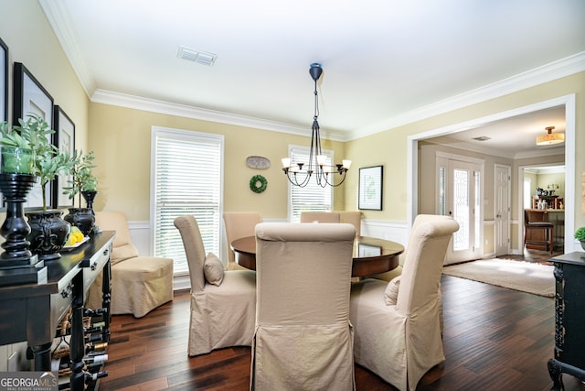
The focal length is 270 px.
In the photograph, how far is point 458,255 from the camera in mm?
5523

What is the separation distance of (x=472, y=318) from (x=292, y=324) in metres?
2.38

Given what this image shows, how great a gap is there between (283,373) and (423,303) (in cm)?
101

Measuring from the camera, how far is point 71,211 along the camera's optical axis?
205 centimetres

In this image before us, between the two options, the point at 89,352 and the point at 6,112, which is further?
the point at 89,352

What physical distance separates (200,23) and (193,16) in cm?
9

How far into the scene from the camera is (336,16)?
2.01m

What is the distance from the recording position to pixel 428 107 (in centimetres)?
381

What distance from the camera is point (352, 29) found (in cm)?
216

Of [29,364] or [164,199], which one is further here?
[164,199]

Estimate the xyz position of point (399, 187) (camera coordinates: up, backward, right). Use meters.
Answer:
(0.13, -4.30, 1.70)

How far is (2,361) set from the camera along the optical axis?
4.35ft

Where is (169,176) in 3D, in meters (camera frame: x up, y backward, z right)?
(0.27, -3.90, -1.76)

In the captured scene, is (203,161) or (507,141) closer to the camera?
(203,161)

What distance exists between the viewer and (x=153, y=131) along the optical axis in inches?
149

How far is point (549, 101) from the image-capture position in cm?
270

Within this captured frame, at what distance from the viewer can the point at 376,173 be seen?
15.4 feet

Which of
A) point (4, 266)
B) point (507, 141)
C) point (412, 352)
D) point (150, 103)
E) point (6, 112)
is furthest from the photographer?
point (507, 141)

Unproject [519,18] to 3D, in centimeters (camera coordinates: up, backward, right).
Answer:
(130, -200, 167)

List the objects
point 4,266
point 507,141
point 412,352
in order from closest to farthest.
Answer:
point 4,266 < point 412,352 < point 507,141

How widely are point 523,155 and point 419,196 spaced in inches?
152

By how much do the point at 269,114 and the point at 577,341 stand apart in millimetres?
4012

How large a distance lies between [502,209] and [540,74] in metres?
4.77
